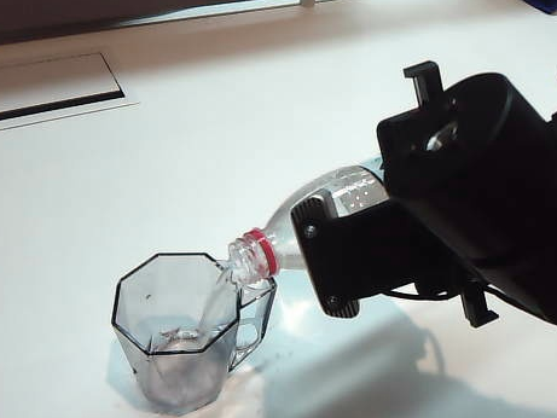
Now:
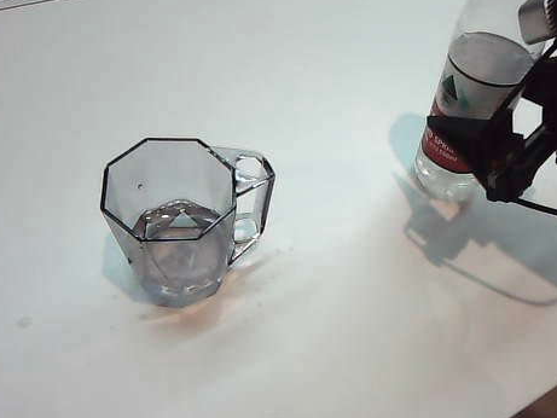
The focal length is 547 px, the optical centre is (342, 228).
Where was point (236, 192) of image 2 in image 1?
[240, 305]
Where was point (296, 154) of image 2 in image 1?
hidden
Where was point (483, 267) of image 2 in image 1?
[478, 371]
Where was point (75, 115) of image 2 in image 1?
[89, 224]
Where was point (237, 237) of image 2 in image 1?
[239, 343]
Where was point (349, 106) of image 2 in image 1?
hidden
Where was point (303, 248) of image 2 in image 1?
[302, 352]
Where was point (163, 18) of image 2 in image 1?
[175, 132]
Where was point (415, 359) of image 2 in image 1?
out of view
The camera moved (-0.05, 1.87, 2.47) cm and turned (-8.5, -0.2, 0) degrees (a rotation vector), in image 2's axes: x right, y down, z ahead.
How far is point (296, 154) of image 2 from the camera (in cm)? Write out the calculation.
Same point in image 1: hidden, so can't triangulate
Estimated depth ≈ 49.7 cm
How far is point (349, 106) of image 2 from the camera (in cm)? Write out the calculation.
Same point in image 1: hidden, so can't triangulate
Estimated depth ≈ 54.0 cm
